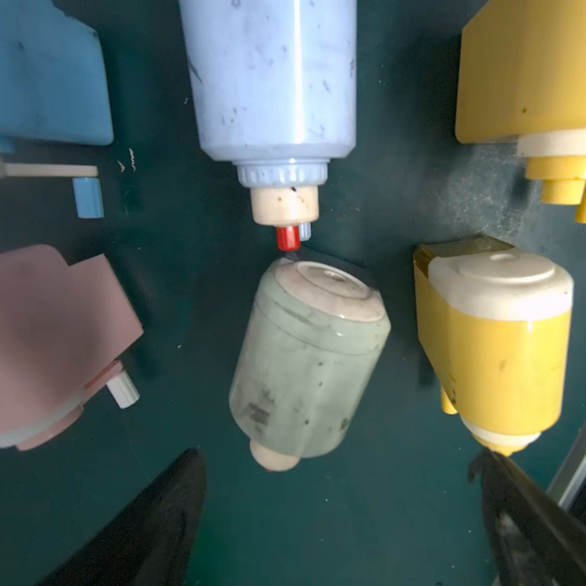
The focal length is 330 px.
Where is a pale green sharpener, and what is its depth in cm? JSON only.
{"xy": [310, 355], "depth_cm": 11.3}
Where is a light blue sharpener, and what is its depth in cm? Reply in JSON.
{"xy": [275, 76], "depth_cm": 9.2}
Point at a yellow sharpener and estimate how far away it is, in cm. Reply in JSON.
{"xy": [497, 355], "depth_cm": 12.2}
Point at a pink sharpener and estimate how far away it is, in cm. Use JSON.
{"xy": [0, 344], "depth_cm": 12.5}
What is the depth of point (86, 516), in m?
0.244
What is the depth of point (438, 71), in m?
0.170
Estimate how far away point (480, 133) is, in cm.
14.8
